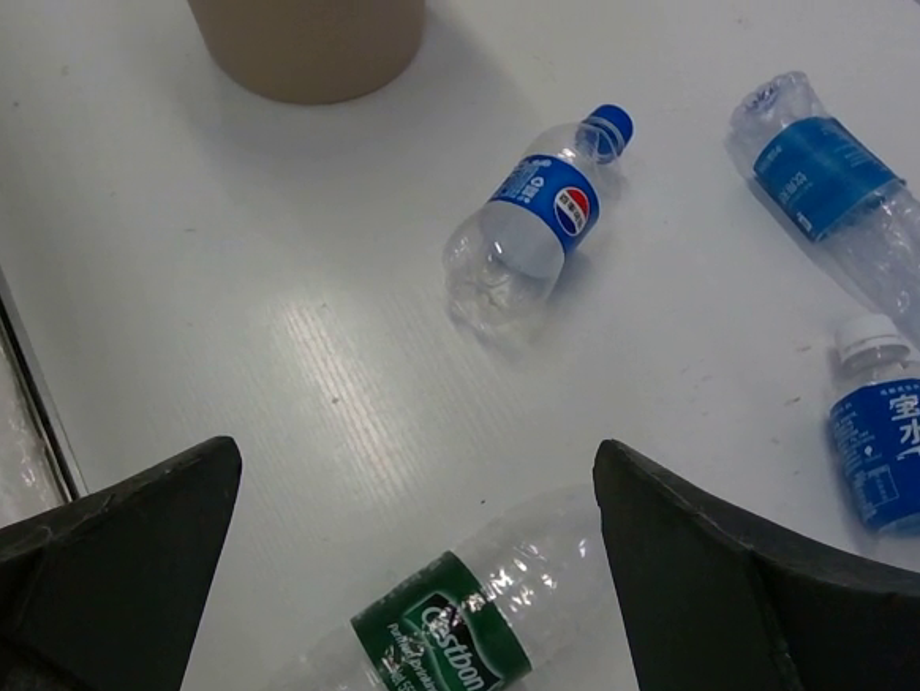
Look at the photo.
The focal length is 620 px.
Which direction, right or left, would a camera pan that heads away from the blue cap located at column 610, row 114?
left
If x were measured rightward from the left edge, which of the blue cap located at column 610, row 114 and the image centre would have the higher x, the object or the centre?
the object
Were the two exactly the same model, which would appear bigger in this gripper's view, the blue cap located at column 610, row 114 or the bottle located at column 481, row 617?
the bottle
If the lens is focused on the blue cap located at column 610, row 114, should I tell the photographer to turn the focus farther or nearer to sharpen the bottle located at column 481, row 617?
nearer
